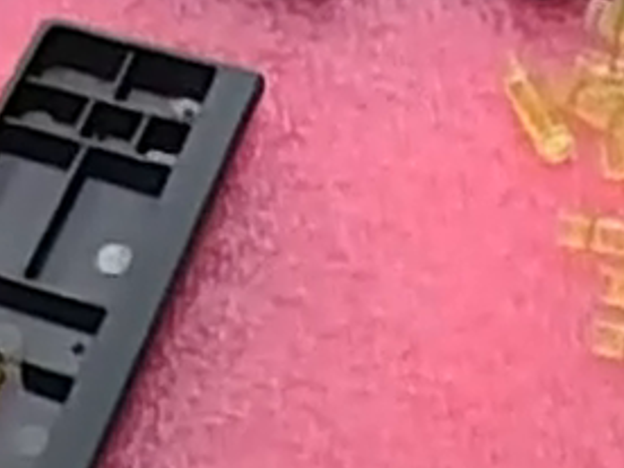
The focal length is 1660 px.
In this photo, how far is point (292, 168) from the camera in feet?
0.966

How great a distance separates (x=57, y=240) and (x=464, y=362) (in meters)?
0.070

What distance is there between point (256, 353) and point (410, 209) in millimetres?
40

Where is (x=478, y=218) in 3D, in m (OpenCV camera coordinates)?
(0.028, -0.003, 0.290)

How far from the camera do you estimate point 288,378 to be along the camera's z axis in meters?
0.268

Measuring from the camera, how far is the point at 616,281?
280 mm

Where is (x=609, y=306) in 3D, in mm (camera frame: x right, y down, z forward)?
(47, 12, 277)

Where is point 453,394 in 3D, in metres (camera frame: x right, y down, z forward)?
(0.022, 0.025, 0.269)

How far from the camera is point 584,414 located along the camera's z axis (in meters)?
0.268

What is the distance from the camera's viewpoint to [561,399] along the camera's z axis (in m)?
0.269

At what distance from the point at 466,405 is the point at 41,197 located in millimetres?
80

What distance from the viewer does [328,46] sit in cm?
31.2

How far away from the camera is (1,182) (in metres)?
0.287

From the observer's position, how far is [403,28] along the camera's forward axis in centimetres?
31.7

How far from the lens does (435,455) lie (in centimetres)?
26.1
